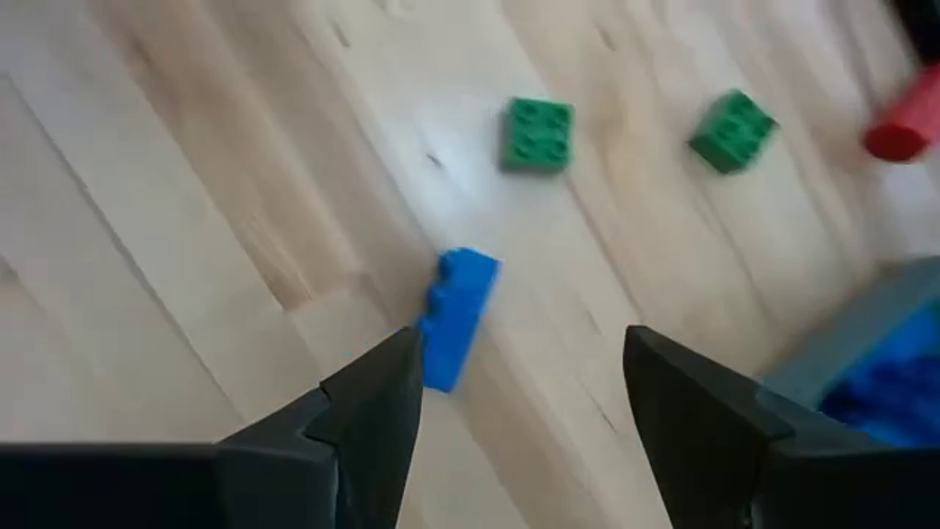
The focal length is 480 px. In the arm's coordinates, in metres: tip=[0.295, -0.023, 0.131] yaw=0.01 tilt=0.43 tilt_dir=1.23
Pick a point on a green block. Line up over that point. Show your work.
Green block: at (736, 130)
Where the gripper would land: (461, 319)
Offset right in the picture: about 0.150 m
Offset up in the picture: about 0.100 m
Picture right, in the arm's axes = (cos(yaw), sin(yaw)) = (cos(0.01), sin(0.01)) = (1.000, 0.010)
Picture up, in the arm's axes = (-sin(yaw), cos(yaw)) = (-0.010, 1.000)
Move = offset right * picture right + offset up * picture up = 0.150 * (1.000, 0.010) + 0.100 * (-0.010, 1.000) = (0.149, 0.102) m
New position = tip + move = (0.295, -0.023) + (0.149, 0.102) = (0.444, 0.079) m
Distance to move = sqrt(0.149^2 + 0.102^2) = 0.181 m
Lined up to begin with (within 0.02 m)? 0.181 >= 0.02, so no
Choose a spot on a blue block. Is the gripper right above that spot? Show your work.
Blue block: at (467, 271)
Where the gripper would land: (461, 319)
Offset right in the picture: about 0.003 m
Offset up in the picture: about 0.022 m
Picture right, in the arm's axes = (cos(yaw), sin(yaw)) = (cos(0.01), sin(0.01)) = (1.000, 0.010)
Picture up, in the arm's axes = (-sin(yaw), cos(yaw)) = (-0.010, 1.000)
Move = offset right * picture right + offset up * picture up = 0.003 * (1.000, 0.010) + 0.022 * (-0.010, 1.000) = (0.003, 0.022) m
New position = tip + move = (0.295, -0.023) + (0.003, 0.022) = (0.298, -0.001) m
Distance to move = sqrt(0.003^2 + 0.022^2) = 0.022 m
Lined up (within 0.02 m)? 0.022 >= 0.02, so no
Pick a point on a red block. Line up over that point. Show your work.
Red block: at (902, 134)
Where the gripper would land: (461, 319)
Offset right in the picture: about 0.257 m
Offset up in the picture: about 0.103 m
Picture right, in the arm's axes = (cos(yaw), sin(yaw)) = (cos(0.01), sin(0.01)) = (1.000, 0.010)
Picture up, in the arm's axes = (-sin(yaw), cos(yaw)) = (-0.010, 1.000)
Move = offset right * picture right + offset up * picture up = 0.257 * (1.000, 0.010) + 0.103 * (-0.010, 1.000) = (0.256, 0.106) m
New position = tip + move = (0.295, -0.023) + (0.256, 0.106) = (0.551, 0.083) m
Distance to move = sqrt(0.256^2 + 0.106^2) = 0.277 m
Lined up to begin with (within 0.02 m)? 0.277 >= 0.02, so no
